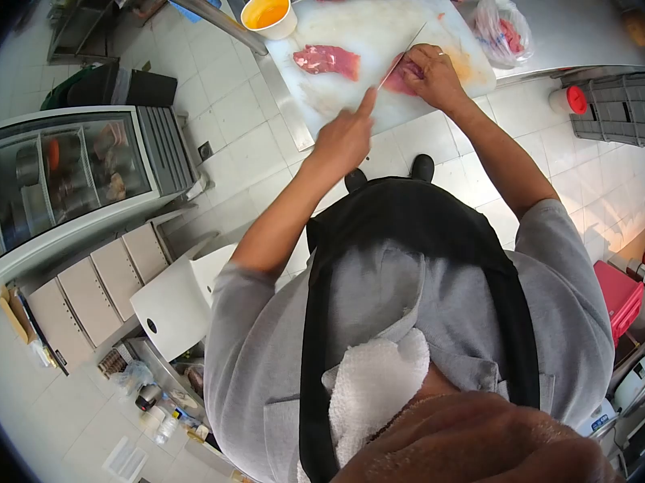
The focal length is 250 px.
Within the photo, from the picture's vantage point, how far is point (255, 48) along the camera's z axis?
38.9 cm

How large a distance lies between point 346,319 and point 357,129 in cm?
25.5

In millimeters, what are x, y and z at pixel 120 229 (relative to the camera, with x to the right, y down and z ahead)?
(-1258, -61, 1169)

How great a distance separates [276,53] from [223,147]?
3.616 feet

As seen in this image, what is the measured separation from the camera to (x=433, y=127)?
3.619ft

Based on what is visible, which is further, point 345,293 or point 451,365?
point 345,293

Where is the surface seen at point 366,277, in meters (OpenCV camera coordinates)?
(0.036, 0.029, 0.202)

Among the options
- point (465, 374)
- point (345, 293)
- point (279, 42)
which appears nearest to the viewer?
point (465, 374)

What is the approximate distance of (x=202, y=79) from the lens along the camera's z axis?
3.923 feet

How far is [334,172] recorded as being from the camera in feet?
1.073

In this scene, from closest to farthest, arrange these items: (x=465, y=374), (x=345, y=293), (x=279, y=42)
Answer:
(x=465, y=374)
(x=345, y=293)
(x=279, y=42)

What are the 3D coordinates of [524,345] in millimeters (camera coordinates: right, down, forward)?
(145, 77, 125)

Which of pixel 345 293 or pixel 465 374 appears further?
pixel 345 293

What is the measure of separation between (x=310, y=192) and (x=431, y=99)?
0.250m

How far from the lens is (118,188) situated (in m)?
0.829

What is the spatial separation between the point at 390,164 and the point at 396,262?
3.658 ft

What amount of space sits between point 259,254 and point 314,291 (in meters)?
0.153

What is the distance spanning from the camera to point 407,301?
172 mm

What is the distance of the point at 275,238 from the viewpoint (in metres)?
0.342

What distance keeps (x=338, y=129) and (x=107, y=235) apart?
5.384 feet

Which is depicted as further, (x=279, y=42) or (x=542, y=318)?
(x=279, y=42)

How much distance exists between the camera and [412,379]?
12.1cm

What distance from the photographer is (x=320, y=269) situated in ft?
0.770
